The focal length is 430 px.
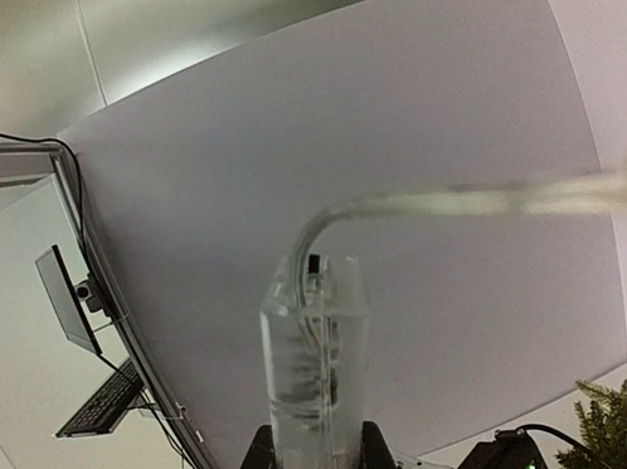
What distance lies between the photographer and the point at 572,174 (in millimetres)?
783

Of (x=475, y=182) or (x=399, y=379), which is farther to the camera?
(x=399, y=379)

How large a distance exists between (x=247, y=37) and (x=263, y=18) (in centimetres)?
6.9

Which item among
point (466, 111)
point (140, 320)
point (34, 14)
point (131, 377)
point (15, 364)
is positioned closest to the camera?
point (466, 111)

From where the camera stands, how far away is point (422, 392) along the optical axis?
0.876m

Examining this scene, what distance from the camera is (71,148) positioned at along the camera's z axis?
0.786 m

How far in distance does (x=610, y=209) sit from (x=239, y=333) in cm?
83.9

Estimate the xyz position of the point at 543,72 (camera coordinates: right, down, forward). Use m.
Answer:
(0.461, -0.325, 0.745)

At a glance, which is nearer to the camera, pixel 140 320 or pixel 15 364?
pixel 140 320

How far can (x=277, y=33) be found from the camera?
74.3cm

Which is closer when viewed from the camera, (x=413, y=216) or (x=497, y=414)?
(x=413, y=216)

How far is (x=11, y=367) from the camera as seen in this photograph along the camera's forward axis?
126.6 cm

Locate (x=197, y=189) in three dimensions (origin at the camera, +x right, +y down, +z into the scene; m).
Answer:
(-0.221, -0.085, 0.799)

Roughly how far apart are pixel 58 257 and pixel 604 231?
1090mm

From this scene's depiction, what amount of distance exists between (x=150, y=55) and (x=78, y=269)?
2.094ft

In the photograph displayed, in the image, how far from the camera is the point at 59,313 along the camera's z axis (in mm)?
806

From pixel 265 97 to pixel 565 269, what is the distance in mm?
714

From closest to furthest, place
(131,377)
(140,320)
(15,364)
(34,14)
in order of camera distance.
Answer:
(140,320) → (131,377) → (34,14) → (15,364)

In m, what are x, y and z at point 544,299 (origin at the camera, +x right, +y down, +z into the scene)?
(0.495, 0.143, 0.834)

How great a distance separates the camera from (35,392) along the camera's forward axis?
1.281m

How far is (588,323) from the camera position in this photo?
2.771 ft

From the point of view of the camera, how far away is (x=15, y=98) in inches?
43.94

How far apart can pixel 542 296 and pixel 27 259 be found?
4.762 feet
